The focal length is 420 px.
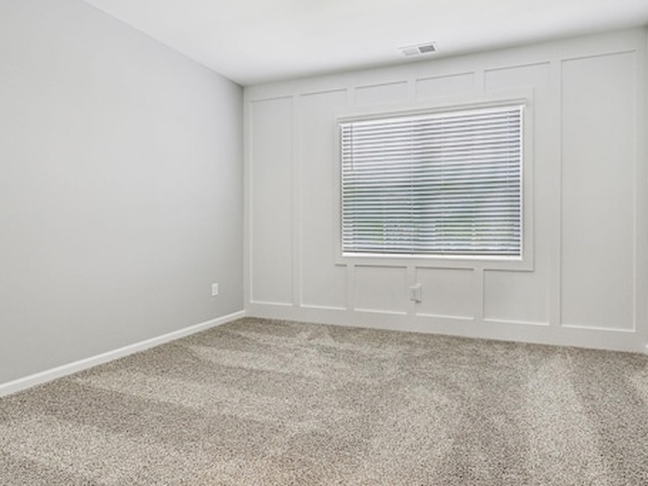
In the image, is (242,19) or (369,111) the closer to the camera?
(242,19)

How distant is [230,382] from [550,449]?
185 cm

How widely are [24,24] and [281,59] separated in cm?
189

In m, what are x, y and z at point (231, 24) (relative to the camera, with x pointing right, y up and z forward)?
(-0.70, 1.67, 3.25)

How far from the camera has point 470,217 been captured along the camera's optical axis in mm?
3709

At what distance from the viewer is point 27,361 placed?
9.07 feet

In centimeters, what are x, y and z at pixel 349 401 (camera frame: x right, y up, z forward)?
(15, -89, 243)

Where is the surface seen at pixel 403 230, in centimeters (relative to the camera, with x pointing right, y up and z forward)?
(77, 13, 401)

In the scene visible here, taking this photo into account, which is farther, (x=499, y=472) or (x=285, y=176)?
(x=285, y=176)

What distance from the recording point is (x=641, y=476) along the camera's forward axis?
158cm

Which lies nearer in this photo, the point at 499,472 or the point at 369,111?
the point at 499,472

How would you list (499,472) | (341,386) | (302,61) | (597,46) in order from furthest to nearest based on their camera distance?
(302,61) > (597,46) > (341,386) > (499,472)

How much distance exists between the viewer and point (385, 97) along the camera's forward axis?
3.99 metres

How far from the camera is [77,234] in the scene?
303 centimetres

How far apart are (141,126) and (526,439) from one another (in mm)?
3388

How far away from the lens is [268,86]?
450cm

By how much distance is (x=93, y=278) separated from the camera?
3149mm

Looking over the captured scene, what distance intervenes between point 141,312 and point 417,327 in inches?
93.5

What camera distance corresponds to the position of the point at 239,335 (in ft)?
12.9

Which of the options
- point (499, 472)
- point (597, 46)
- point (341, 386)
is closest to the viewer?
point (499, 472)

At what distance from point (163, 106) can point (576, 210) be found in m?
3.54

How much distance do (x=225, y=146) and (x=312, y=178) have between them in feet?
3.11

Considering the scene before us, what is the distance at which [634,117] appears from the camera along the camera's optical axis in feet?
10.1
